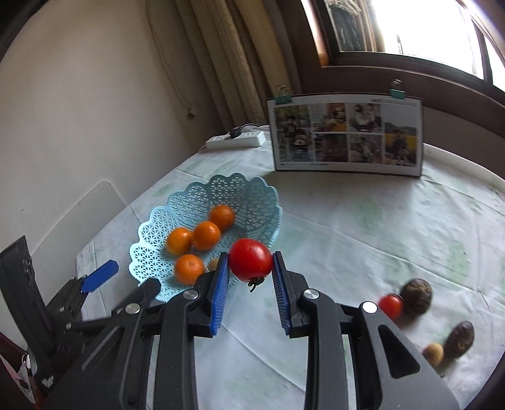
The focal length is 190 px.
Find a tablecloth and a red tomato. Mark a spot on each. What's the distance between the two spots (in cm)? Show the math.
Tablecloth: pixel (363, 227), depth ≈ 22.4 cm
Red tomato: pixel (250, 259), depth ≈ 10.5 cm
Offset in the image plane ≈ 14.7 cm
Depth offset = 22.4 - 10.5 = 11.9 cm
Distance = √(offset in the image plane² + depth offset²) = √(14.7² + 11.9²) = 18.9 cm
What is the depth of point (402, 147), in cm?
24.7
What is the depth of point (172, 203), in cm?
30.9
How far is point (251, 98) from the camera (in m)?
0.684
